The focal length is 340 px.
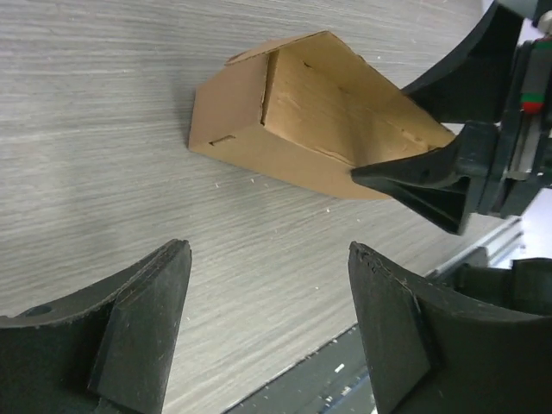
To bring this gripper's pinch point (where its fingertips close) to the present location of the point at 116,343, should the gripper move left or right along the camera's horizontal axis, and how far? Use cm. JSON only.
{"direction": "left", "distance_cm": 3.5}

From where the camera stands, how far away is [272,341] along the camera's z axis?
29.7 centimetres

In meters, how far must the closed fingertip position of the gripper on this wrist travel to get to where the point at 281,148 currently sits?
0.084

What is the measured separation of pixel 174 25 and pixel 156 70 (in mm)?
40

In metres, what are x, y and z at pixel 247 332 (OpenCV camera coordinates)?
(-0.024, 0.103, 0.281)

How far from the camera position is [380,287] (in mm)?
107

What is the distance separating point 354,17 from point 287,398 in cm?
40.5

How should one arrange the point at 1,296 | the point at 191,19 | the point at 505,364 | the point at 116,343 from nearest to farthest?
1. the point at 505,364
2. the point at 116,343
3. the point at 1,296
4. the point at 191,19

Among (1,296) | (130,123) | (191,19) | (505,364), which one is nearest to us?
(505,364)

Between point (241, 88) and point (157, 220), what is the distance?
108 millimetres

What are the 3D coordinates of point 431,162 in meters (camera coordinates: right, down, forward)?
(0.076, -0.023, 0.166)

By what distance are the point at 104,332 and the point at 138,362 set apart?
0.080ft

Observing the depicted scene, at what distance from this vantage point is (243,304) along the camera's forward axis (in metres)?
0.279

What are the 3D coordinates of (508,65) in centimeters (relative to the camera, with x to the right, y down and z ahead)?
(11.9, -7.3, 17.2)

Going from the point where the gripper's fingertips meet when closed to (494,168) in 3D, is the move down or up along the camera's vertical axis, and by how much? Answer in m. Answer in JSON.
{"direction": "up", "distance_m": 0.034}

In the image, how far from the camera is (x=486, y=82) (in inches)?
7.44

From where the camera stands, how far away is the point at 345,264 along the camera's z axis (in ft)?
1.178

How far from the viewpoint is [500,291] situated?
17.69 inches

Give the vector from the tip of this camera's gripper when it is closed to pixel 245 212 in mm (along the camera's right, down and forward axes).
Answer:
(-23, -15, 134)

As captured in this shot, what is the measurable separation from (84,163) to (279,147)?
122mm

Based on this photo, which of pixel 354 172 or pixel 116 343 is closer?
pixel 116 343

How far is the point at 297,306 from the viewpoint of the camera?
31.6cm

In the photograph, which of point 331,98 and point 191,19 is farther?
point 191,19

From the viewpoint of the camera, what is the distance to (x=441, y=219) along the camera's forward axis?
212mm

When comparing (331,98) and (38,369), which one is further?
(331,98)

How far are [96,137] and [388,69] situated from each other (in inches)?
13.90

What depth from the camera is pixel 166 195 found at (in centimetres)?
24.2
